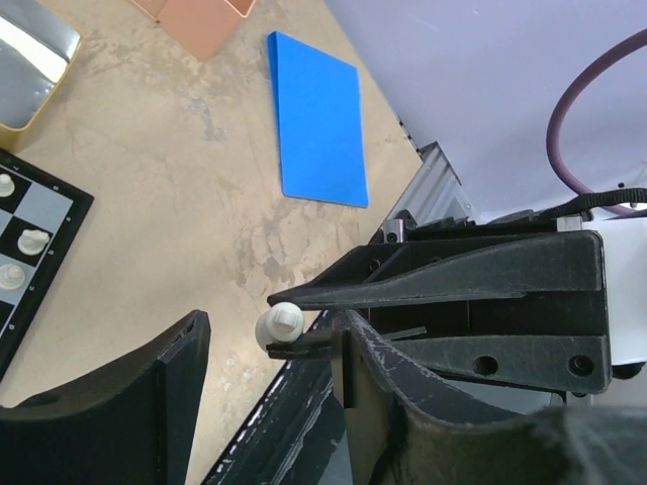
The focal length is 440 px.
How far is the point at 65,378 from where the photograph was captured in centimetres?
33.5

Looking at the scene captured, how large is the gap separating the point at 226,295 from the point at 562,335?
349mm

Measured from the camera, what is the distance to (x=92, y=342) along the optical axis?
0.355 meters

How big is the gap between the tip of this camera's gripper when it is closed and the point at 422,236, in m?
0.102

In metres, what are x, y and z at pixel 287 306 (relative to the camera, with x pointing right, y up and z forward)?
(-0.013, -0.022, 0.152)

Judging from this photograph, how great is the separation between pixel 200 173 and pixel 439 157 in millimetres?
504

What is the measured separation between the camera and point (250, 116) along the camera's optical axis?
0.537m

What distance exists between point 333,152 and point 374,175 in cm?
9.7

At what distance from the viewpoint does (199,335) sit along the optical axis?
0.120 m

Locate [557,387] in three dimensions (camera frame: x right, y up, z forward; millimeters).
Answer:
(87, -54, 165)

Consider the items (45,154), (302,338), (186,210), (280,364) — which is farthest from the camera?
(280,364)

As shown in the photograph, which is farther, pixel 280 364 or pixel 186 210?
pixel 280 364

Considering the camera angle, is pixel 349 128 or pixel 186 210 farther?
pixel 349 128

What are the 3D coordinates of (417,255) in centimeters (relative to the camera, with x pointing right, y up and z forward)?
(4.1, -0.6, 19.6)

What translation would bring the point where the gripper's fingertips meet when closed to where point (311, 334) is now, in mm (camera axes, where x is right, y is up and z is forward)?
(12, -7, 10)

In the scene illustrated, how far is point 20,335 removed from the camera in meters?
0.309

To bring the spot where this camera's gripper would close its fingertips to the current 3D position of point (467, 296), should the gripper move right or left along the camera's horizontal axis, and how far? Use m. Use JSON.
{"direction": "right", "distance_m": 0.070}

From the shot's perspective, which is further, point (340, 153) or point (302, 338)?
point (340, 153)

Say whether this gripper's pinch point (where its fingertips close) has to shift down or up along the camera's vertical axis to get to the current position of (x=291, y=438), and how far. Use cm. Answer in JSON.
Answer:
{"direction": "down", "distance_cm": 18.4}

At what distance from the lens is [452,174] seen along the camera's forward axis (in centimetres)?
84.4

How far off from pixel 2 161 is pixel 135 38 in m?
0.204

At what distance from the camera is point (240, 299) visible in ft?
1.530

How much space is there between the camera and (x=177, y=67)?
0.478 m

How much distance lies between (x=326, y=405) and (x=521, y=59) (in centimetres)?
57.2

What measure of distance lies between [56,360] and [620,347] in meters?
0.371

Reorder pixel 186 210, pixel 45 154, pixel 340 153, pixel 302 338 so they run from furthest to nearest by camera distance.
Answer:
pixel 340 153 > pixel 186 210 > pixel 45 154 > pixel 302 338

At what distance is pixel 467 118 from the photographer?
761 mm
